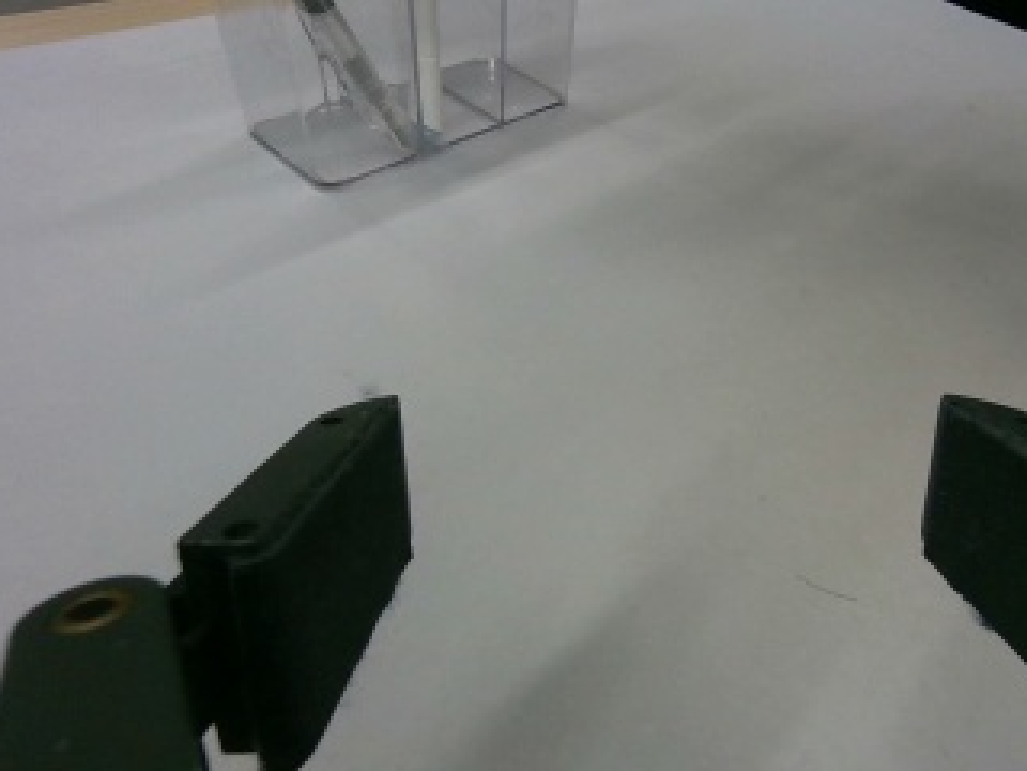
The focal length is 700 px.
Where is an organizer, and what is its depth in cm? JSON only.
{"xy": [373, 78], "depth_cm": 23.6}
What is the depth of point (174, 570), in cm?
15.0
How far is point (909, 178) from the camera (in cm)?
31.2
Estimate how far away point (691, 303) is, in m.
0.233
